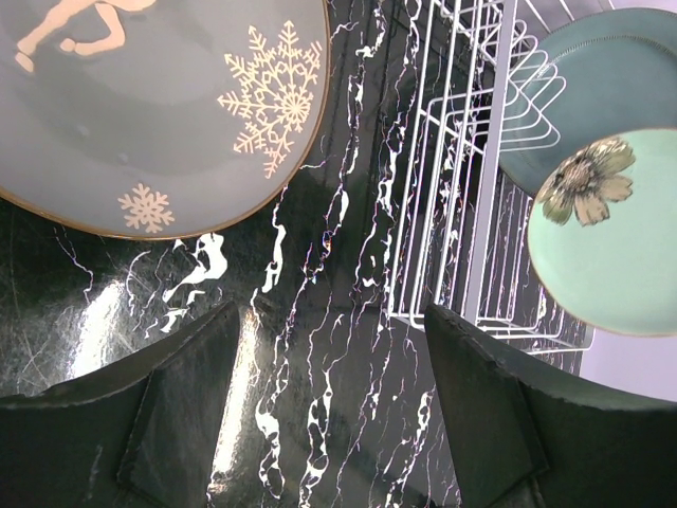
The direct distance between the surface at (180, 52) and the surface at (611, 176) works out to 40.3 centimetres.
The estimated depth of the surface at (204, 78) from the camera is 21.8 centimetres.
The surface at (163, 36) is at a depth of 20.0 centimetres.
